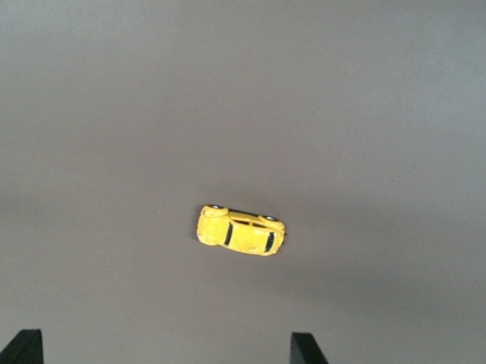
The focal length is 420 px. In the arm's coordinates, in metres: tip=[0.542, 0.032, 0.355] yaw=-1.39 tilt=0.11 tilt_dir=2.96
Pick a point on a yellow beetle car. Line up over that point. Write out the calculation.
Yellow beetle car: pixel (244, 232)
Going straight down, the gripper lands at: (197, 172)
Offset right in the picture ≈ 0.056 m
Offset up in the picture ≈ -0.063 m
Picture right, in the arm's axes = (cos(yaw), sin(yaw)) = (cos(-1.39), sin(-1.39)) = (0.180, -0.984)
Picture up, in the arm's axes = (-sin(yaw), cos(yaw)) = (0.984, 0.180)
Move = offset right * picture right + offset up * picture up = 0.056 * (0.180, -0.984) + (-0.063) * (0.984, 0.180) = (-0.052, -0.066) m
New position = tip + move = (0.542, 0.032) + (-0.052, -0.066) = (0.490, -0.034) m
Distance to move = sqrt((-0.052)^2 + (-0.066)^2) = 0.084 m
Lined up to begin with (within 0.02 m)? 0.084 >= 0.02, so no
